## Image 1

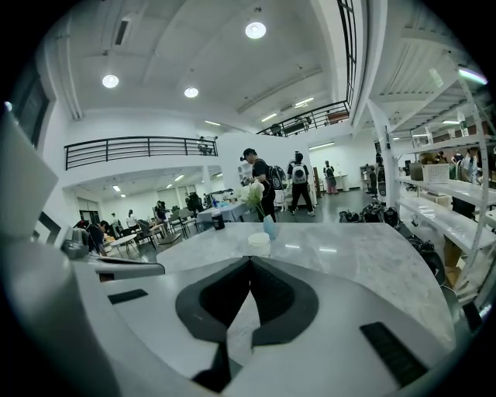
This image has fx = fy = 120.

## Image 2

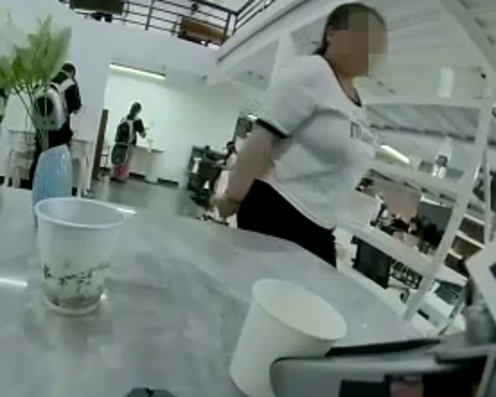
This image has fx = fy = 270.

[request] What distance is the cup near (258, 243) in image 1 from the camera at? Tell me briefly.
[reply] 0.37 m, roughly.
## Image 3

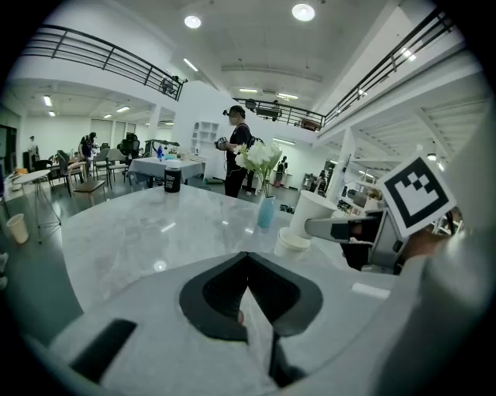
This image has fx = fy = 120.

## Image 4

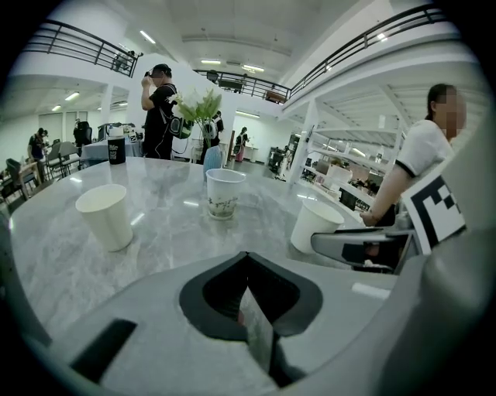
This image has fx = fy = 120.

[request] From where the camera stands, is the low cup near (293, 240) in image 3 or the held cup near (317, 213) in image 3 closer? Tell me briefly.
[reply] The held cup, by the look of it.
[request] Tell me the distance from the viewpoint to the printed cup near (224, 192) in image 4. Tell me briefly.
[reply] Depth: 0.20 m.
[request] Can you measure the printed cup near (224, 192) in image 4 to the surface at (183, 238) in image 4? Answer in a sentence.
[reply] It comes to 0.10 m.
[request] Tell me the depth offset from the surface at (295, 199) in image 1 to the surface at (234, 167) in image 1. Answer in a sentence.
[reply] The gap is 1.57 m.
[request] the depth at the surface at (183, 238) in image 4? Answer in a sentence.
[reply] The depth is 0.17 m.
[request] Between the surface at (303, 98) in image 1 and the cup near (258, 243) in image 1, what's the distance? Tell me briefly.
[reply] About 6.89 m.
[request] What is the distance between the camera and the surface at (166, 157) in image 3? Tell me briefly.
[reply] About 1.39 m.
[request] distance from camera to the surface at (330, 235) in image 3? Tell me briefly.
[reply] About 0.14 m from the camera.
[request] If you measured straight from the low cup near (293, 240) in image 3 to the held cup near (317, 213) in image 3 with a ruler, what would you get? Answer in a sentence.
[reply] The distance is about 0.08 m.
